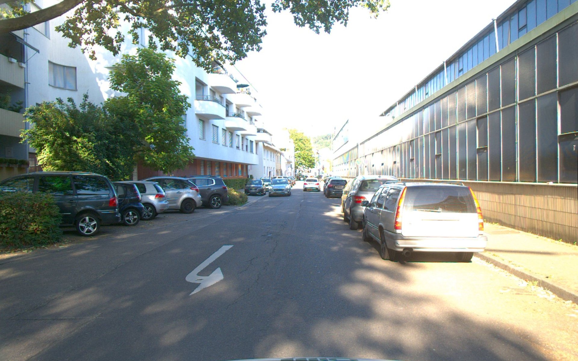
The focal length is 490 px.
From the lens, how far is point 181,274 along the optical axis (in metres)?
7.73

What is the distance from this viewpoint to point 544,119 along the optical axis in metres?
11.2

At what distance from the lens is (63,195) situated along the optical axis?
1358cm

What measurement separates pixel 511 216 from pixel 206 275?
876 centimetres

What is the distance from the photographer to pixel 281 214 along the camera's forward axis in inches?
783

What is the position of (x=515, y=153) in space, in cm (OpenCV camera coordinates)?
(581, -61, 1274)

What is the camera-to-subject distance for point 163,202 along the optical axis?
1932 cm

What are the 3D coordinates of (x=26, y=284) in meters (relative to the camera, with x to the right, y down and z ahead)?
(-4.03, 1.54, 7.34)

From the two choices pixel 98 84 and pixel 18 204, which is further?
pixel 98 84

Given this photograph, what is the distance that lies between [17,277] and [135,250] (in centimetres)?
289

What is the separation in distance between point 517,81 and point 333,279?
8.20m

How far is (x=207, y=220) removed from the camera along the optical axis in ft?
60.1

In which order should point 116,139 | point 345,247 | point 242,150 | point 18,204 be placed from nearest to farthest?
1. point 345,247
2. point 18,204
3. point 116,139
4. point 242,150

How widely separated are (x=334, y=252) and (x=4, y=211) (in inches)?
299

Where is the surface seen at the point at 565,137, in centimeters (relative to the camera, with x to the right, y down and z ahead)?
(568, -81, 1016)

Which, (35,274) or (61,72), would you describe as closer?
(35,274)

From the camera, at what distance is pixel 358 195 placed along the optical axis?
46.7ft

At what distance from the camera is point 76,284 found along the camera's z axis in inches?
284

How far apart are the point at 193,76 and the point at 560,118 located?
30903 mm

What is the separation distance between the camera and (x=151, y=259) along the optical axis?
9248 millimetres

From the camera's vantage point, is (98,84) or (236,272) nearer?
(236,272)

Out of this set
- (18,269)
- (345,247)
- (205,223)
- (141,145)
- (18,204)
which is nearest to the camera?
(18,269)

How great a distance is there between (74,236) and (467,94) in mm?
12928
